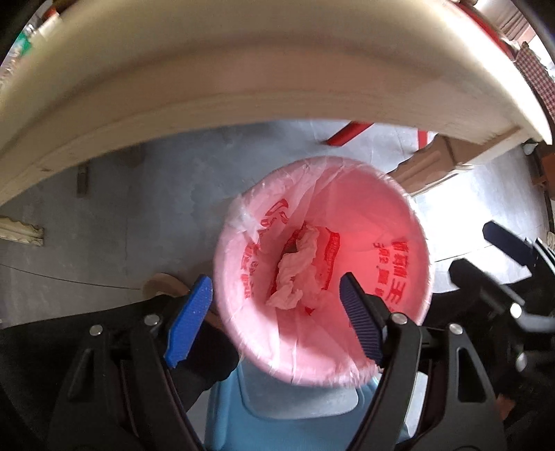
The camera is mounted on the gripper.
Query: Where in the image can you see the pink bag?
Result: 381,215
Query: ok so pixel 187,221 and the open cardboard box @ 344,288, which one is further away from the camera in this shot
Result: Open cardboard box not visible
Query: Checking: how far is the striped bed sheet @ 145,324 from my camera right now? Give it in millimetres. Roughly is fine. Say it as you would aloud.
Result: Striped bed sheet not found
